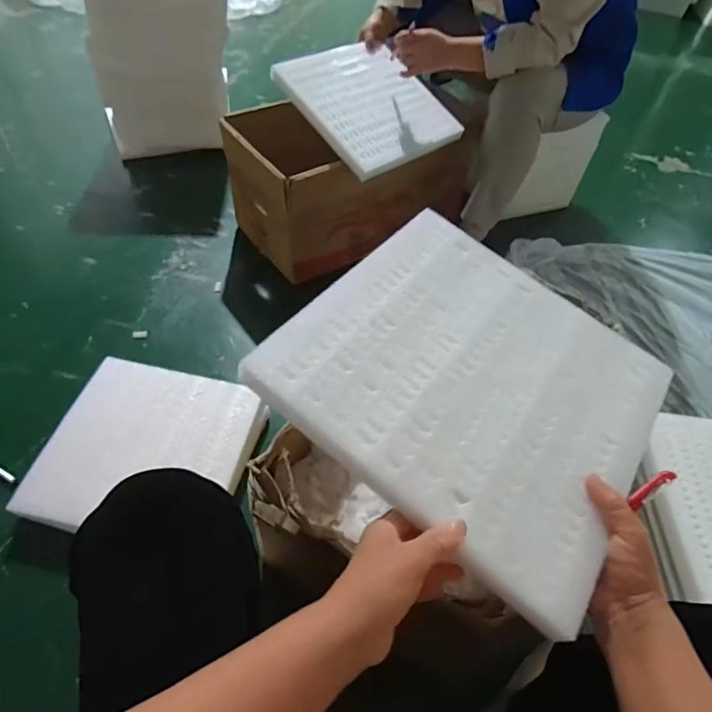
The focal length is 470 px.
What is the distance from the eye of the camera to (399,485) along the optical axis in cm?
39.6

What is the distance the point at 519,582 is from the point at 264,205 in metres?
1.01

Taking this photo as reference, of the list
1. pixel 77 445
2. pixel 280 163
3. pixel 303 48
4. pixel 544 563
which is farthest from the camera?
pixel 303 48

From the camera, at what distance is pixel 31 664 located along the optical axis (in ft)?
2.42

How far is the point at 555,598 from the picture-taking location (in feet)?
1.22

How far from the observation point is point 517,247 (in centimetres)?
131.1

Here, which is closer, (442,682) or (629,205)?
(442,682)

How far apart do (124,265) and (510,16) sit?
3.625 feet

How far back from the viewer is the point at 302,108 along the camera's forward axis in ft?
3.42

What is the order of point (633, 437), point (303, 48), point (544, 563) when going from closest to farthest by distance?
point (544, 563), point (633, 437), point (303, 48)

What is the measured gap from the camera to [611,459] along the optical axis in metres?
0.46

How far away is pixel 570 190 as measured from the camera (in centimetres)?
150.4

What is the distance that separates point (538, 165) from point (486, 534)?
1388mm

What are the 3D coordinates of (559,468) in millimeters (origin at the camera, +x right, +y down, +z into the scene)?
(187, 103, 436)

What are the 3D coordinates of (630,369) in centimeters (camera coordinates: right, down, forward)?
(30.0, 1.5, 51.8)

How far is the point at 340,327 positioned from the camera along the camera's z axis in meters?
0.47

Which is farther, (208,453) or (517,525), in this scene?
(208,453)

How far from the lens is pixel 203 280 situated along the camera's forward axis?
1.23 meters

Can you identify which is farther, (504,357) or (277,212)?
(277,212)

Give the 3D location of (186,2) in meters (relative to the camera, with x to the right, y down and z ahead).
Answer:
(-0.496, -1.036, 1.389)

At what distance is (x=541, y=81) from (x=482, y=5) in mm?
279

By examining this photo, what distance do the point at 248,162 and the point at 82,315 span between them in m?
0.53

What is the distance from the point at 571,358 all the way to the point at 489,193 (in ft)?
2.56
